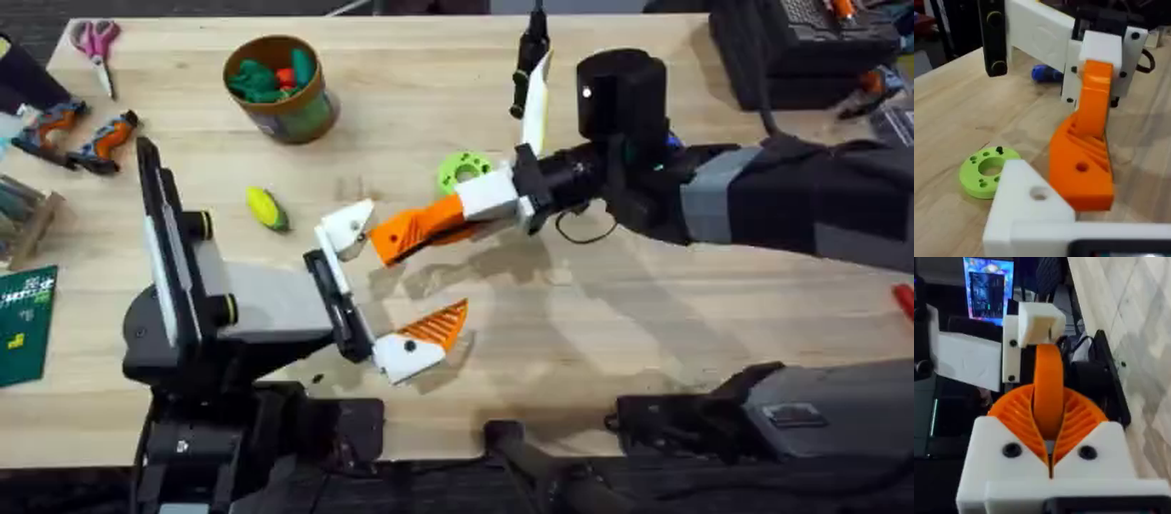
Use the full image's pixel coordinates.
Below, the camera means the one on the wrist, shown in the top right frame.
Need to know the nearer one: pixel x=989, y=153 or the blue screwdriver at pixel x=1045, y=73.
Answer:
pixel x=989, y=153
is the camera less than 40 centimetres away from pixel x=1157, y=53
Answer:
no
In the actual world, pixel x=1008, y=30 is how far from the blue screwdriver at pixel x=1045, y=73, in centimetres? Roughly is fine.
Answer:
31
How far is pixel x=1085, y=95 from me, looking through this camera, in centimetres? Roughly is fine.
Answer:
16
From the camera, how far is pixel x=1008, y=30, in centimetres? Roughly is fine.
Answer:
29
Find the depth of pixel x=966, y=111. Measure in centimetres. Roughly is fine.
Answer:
54
